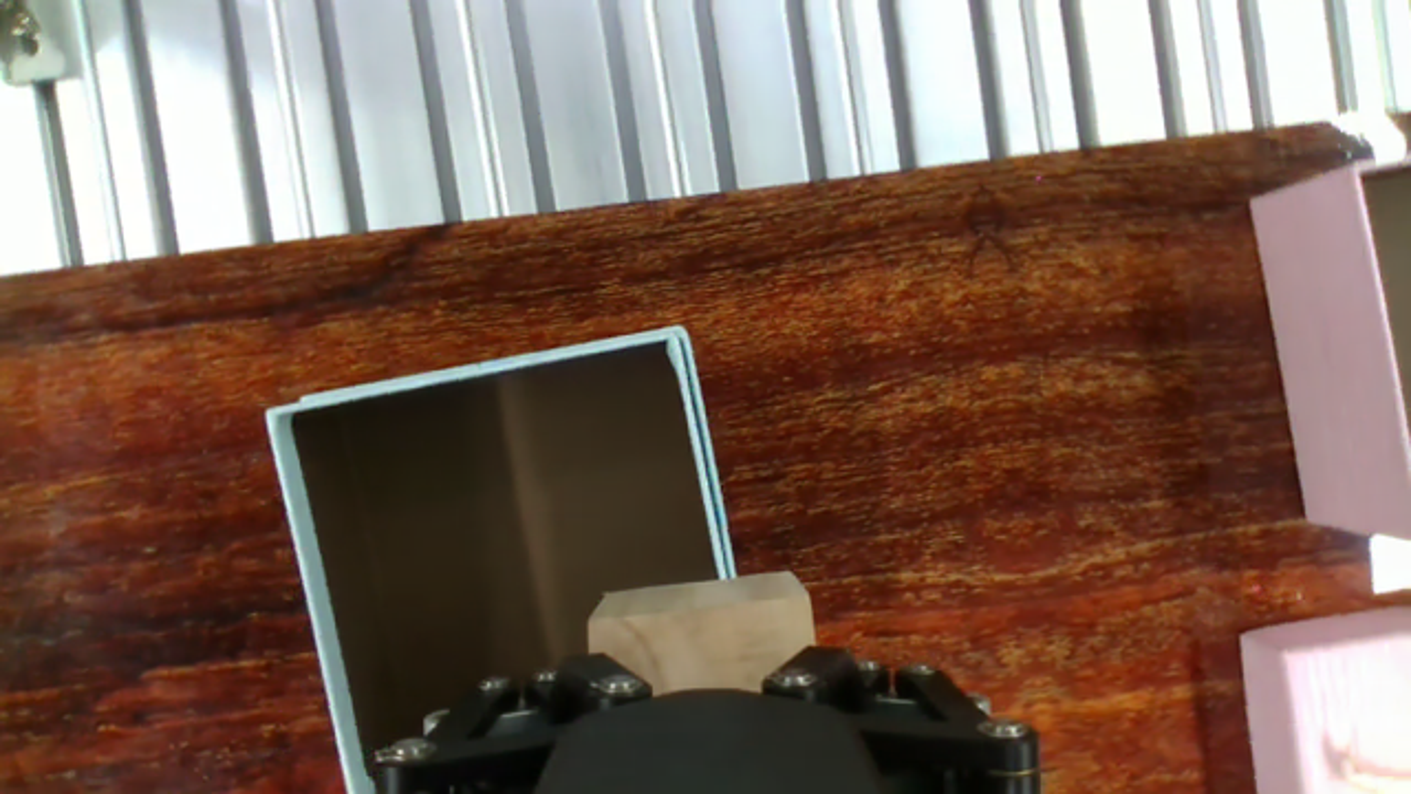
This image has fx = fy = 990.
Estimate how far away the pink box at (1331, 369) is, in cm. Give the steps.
Actual size: about 15.2 cm
Edges: (1331, 173), (1331, 526)
Size in pixels = 526 - 173 = 353 px
Distance from the camera = focal length * actual size / size in pixels = 990 * 15.2 / 353 = 42.6 cm
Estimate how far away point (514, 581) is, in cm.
42.8
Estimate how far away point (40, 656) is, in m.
0.428
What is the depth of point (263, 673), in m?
0.433
